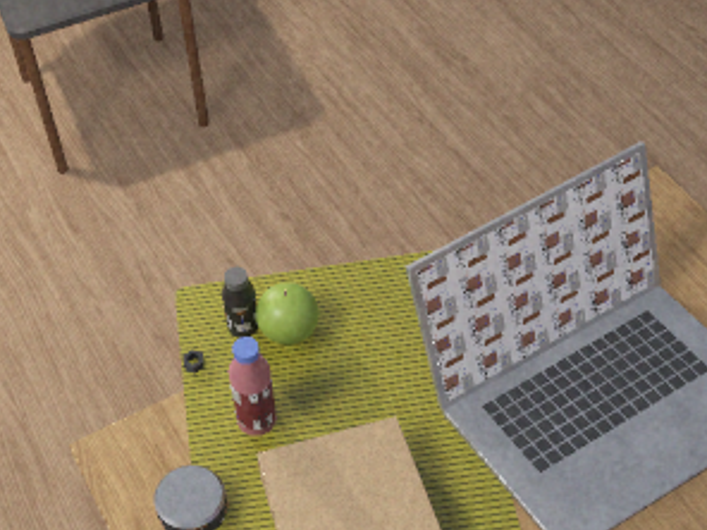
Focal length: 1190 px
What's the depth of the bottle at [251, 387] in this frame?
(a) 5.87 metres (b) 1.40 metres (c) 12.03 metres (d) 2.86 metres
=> (b)
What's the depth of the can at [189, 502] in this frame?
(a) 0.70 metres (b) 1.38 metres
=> (b)
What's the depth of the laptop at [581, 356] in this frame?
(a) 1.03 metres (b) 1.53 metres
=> (b)
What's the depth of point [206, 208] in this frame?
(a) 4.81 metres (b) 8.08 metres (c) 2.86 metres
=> (c)
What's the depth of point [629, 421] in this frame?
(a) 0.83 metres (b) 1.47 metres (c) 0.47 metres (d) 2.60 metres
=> (b)
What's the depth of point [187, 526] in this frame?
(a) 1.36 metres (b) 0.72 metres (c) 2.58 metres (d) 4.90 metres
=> (a)
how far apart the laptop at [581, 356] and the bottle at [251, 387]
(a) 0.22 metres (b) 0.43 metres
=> (b)
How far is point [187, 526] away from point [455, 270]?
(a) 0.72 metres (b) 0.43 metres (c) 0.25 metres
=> (b)
